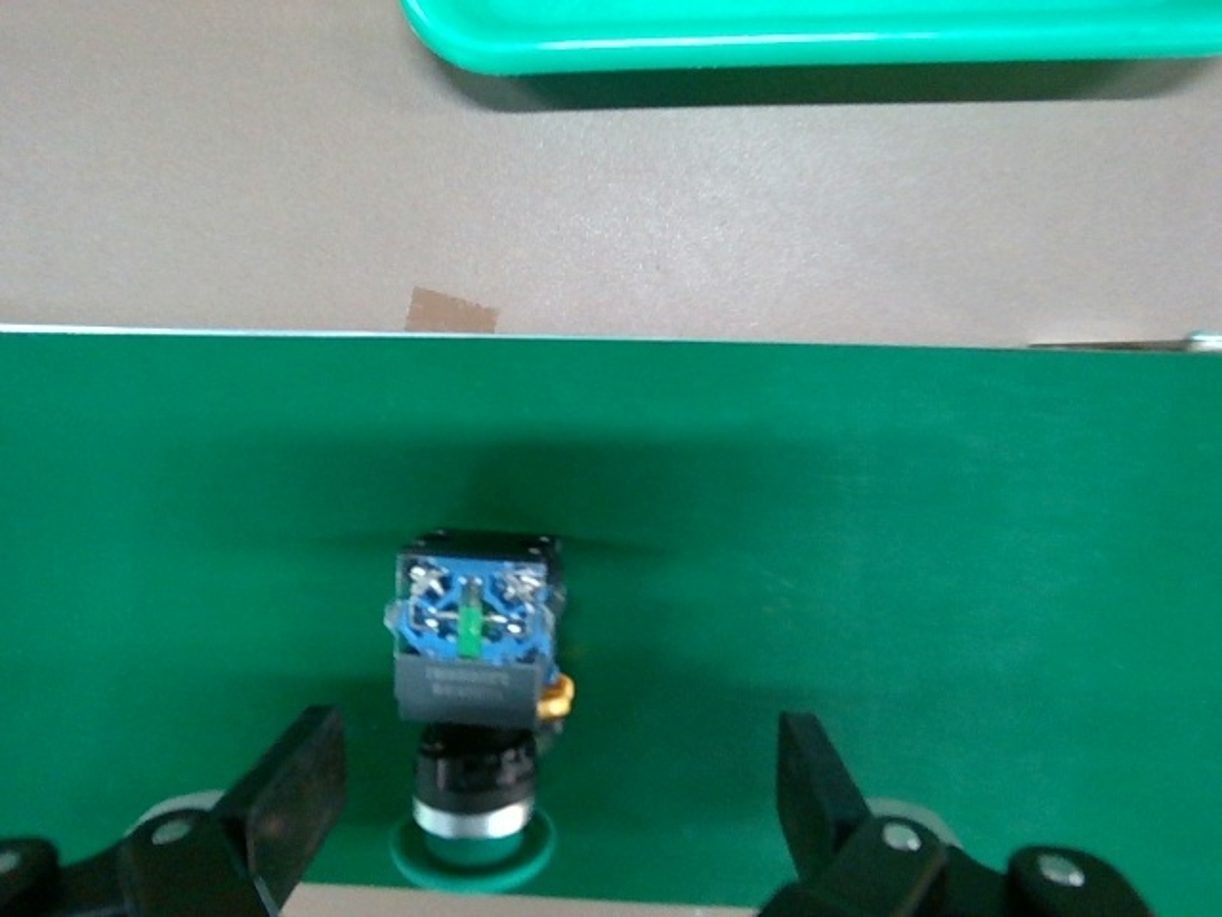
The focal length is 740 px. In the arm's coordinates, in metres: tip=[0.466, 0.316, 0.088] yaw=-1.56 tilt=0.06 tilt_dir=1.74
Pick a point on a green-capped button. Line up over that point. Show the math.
Green-capped button: at (470, 690)
Spot straight below the gripper: (573, 703)
Gap right in the picture ≈ -0.019 m
Gap up in the picture ≈ 0.013 m
Picture right, in the arm's axes = (cos(yaw), sin(yaw)) = (cos(-1.56), sin(-1.56)) = (0.011, -1.000)
Picture up, in the arm's axes = (-sin(yaw), cos(yaw)) = (1.000, 0.011)
Move = gap right × picture right + gap up × picture up = -0.019 × (0.011, -1.000) + 0.013 × (1.000, 0.011) = (0.013, 0.019) m
Target = tip + move = (0.466, 0.316) + (0.013, 0.019) = (0.479, 0.335) m
Distance to move = √(0.013² + 0.019²) = 0.023 m
Already lined up (within 0.02 m)? 0.023 ≥ 0.02, so no
